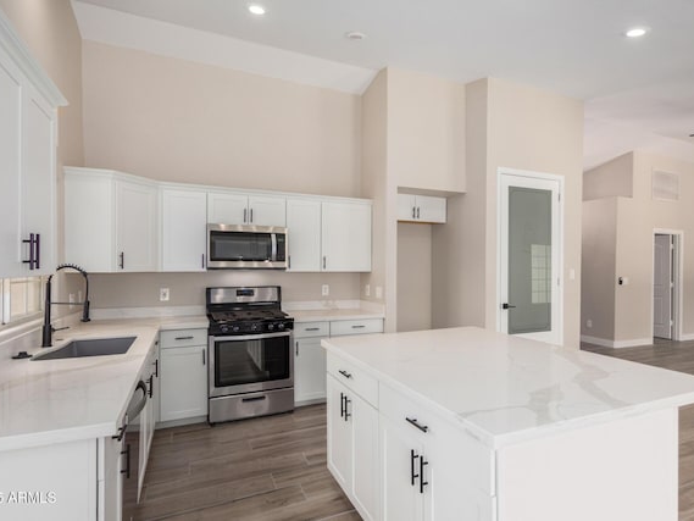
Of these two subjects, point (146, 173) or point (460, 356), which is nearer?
point (460, 356)

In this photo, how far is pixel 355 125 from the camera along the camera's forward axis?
4746 mm

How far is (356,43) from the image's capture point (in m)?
3.73

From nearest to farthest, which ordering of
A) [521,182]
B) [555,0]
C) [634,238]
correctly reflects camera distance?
[555,0] → [521,182] → [634,238]

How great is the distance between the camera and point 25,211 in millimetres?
1594

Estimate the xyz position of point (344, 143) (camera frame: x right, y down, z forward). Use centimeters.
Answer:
(-2, -133, 471)

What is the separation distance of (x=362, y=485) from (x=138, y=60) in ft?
13.2

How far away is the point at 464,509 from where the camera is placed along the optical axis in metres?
1.33

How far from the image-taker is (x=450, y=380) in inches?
65.7

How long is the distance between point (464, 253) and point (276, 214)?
2.07 metres

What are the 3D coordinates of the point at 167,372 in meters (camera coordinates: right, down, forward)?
(-1.48, 0.93, 3.47)

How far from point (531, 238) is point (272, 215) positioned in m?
2.84

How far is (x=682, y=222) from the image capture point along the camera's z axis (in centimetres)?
734

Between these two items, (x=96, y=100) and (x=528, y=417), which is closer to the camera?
(x=528, y=417)

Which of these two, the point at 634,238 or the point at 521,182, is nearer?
the point at 521,182

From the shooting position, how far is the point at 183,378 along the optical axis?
3526 millimetres

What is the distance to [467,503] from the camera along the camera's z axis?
1.31 m

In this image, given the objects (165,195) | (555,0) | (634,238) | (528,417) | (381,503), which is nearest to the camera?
(528,417)

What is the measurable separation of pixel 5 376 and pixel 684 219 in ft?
31.3

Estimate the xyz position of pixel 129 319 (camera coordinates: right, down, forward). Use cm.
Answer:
(-196, 53, 380)

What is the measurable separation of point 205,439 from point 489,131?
12.9 feet

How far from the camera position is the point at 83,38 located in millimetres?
3680

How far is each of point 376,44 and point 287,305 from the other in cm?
269
